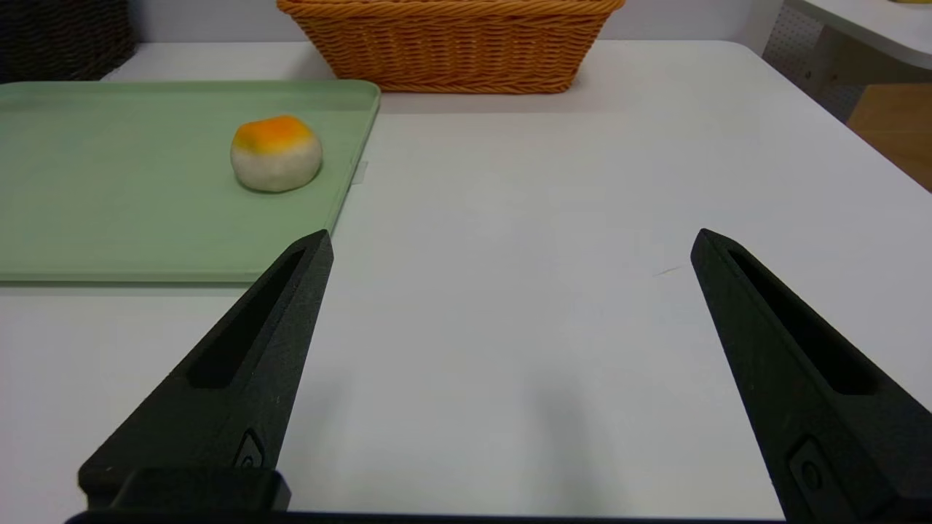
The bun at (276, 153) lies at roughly 31.4 cm from the camera.
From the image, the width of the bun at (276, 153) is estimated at 6.1 cm.
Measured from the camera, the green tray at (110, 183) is 34.2 cm away.
